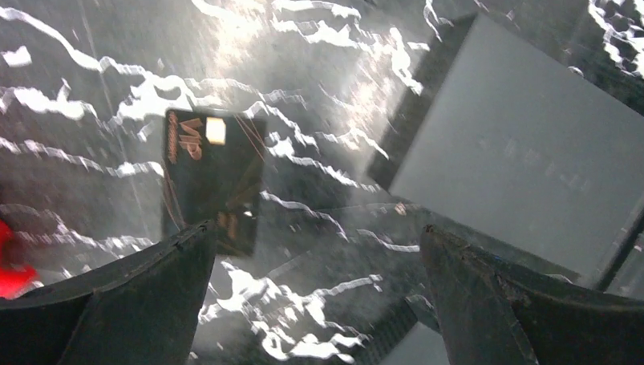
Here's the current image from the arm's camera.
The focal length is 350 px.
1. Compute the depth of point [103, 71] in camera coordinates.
Looks like 0.169 metres.
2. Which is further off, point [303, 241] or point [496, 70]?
The more distant is point [303, 241].
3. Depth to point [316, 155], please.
Estimated at 0.199 metres.
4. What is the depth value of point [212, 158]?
Around 0.189 metres.
